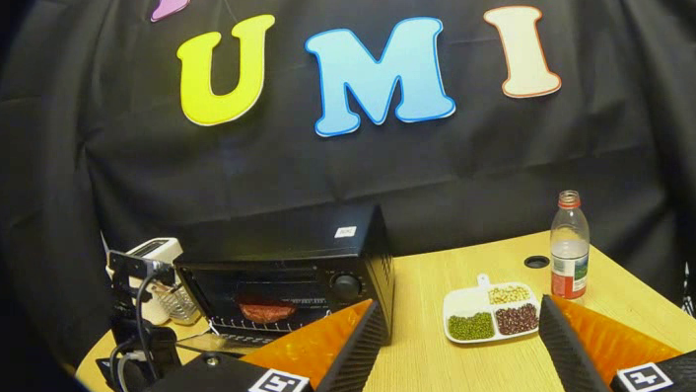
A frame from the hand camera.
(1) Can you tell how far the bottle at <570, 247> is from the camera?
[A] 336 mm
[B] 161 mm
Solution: A
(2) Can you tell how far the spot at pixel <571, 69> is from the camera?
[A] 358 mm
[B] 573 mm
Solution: B
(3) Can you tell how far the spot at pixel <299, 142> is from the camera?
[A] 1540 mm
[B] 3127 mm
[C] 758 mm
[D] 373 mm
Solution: C
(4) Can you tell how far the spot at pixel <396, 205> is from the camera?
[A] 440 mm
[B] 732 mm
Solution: B
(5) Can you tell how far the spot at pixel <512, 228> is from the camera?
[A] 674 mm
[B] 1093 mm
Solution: A
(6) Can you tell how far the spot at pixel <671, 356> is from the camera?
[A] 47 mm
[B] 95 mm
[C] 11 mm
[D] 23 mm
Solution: A
